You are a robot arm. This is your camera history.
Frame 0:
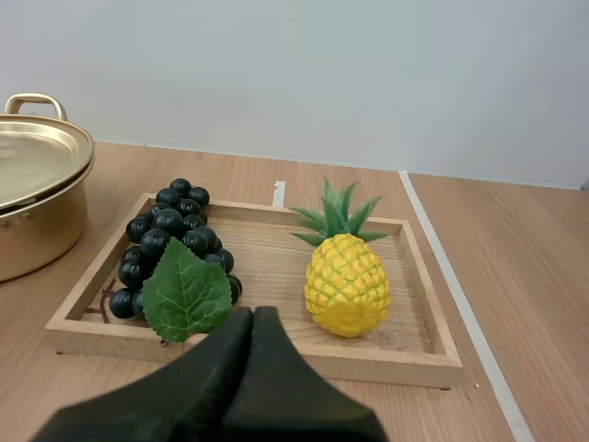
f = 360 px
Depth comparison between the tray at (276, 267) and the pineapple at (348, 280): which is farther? tray
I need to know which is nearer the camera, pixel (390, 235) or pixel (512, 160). pixel (390, 235)
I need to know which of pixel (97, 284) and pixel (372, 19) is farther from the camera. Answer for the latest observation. pixel (372, 19)
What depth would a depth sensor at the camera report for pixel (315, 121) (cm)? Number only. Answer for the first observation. 45.2
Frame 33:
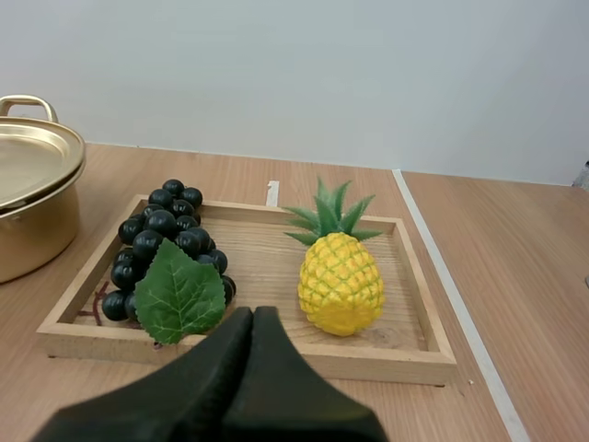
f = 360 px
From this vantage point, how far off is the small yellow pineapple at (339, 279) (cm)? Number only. 21.9
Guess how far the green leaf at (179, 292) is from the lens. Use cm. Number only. 21.7
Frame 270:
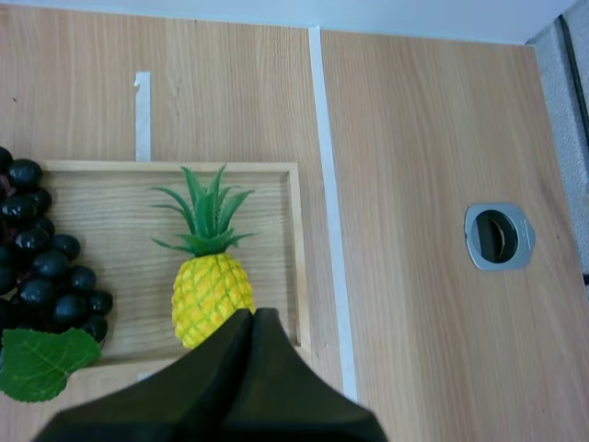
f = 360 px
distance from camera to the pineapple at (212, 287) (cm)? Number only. 23.3
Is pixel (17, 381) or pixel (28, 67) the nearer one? pixel (17, 381)
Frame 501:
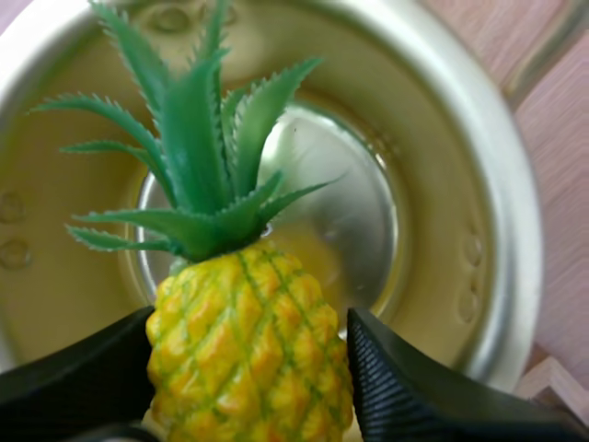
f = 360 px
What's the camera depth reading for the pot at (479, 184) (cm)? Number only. 8.1
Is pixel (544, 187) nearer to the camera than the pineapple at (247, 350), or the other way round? pineapple at (247, 350)
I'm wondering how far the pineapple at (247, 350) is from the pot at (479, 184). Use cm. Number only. 6.5
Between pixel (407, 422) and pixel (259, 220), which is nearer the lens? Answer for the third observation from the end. pixel (407, 422)
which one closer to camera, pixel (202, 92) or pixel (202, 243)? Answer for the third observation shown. pixel (202, 243)
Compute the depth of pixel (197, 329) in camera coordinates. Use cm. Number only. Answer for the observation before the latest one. 23.0
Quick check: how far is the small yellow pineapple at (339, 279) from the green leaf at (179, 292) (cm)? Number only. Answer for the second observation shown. 9.8
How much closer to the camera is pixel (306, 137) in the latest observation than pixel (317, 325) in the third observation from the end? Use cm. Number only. 8.2
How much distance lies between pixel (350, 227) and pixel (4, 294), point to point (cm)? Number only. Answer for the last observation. 12.8
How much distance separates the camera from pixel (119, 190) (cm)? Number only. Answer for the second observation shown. 38.9
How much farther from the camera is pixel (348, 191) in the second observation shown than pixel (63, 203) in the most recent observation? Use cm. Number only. 30.0
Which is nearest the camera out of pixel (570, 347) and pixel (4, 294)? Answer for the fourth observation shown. pixel (4, 294)
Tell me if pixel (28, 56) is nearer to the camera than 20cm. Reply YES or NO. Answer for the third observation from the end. NO
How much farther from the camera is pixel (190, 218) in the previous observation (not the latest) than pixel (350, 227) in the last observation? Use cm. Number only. 10.6
